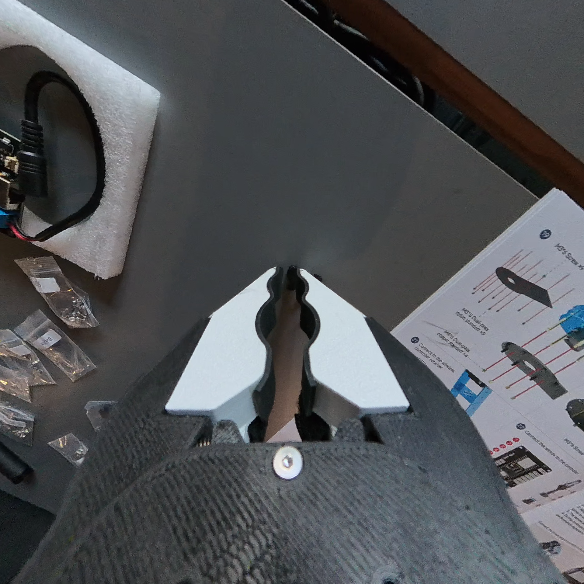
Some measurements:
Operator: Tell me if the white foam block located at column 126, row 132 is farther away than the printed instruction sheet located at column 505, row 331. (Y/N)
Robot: N
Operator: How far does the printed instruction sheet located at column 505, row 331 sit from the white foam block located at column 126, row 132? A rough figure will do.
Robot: I'd say 24 cm.
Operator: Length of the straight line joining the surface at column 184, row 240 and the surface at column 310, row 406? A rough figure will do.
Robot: About 13 cm, straight-line.
